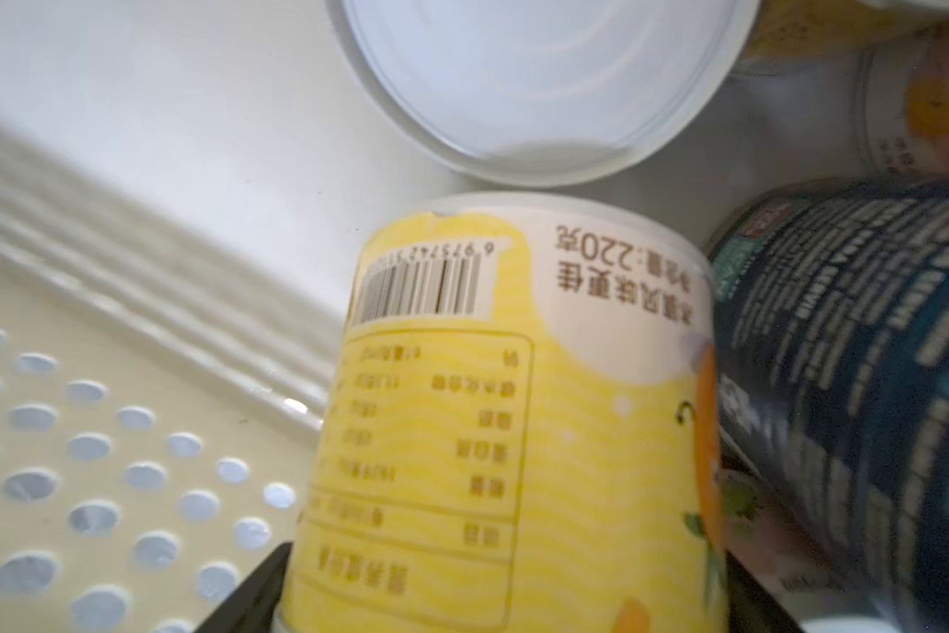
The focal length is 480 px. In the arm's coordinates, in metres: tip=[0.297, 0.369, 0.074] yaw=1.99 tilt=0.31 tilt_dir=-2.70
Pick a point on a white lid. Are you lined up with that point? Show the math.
White lid: pixel (542, 69)
Going straight down, the gripper lands at: (494, 421)
Gap right in the picture ~ 0.009 m
Gap up in the picture ~ 0.088 m
Picture right, in the arm's axes = (cos(yaw), sin(yaw)) = (cos(1.99), sin(1.99)) = (-0.407, 0.913)
Picture up, in the arm's axes = (-sin(yaw), cos(yaw)) = (-0.913, -0.407)
Move = gap right * picture right + gap up * picture up = 0.009 * (-0.407, 0.913) + 0.088 * (-0.913, -0.407) = (-0.084, -0.028) m
Target = tip + move = (0.297, 0.369) + (-0.084, -0.028) = (0.213, 0.341) m
Length of the move = sqrt((-0.084)**2 + (-0.028)**2) = 0.089 m
Lined up (within 0.02 m)? 0.089 >= 0.02, so no
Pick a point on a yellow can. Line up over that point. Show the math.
Yellow can: pixel (509, 567)
Going straight down, the gripper lands at: (494, 421)
Gap right in the picture ~ 0.003 m
Gap up in the picture ~ 0.023 m (measured parallel to the ground, though from here the point appears below the landing spot)
Picture right, in the arm's axes = (cos(yaw), sin(yaw)) = (cos(1.99), sin(1.99)) = (-0.407, 0.913)
Picture up, in the arm's axes = (-sin(yaw), cos(yaw)) = (-0.913, -0.407)
Move = gap right * picture right + gap up * picture up = 0.003 * (-0.407, 0.913) + 0.023 * (-0.913, -0.407) = (-0.022, -0.007) m
Target = tip + move = (0.297, 0.369) + (-0.022, -0.007) = (0.275, 0.362) m
Length of the move = sqrt((-0.022)**2 + (-0.007)**2) = 0.023 m
Lined up before moving (within 0.02 m)? 0.023 >= 0.02, so no
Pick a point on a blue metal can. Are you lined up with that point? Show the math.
Blue metal can: pixel (943, 316)
Going straight down, the gripper lands at: (494, 421)
Gap right in the picture ~ 0.066 m
Gap up in the picture ~ 0.050 m
Picture right, in the arm's axes = (cos(yaw), sin(yaw)) = (cos(1.99), sin(1.99)) = (-0.407, 0.913)
Picture up, in the arm's axes = (-sin(yaw), cos(yaw)) = (-0.913, -0.407)
Move = gap right * picture right + gap up * picture up = 0.066 * (-0.407, 0.913) + 0.050 * (-0.913, -0.407) = (-0.073, 0.040) m
Target = tip + move = (0.297, 0.369) + (-0.073, 0.040) = (0.224, 0.409) m
Length of the move = sqrt((-0.073)**2 + 0.040**2) = 0.083 m
Lined up (within 0.02 m)? 0.083 >= 0.02, so no
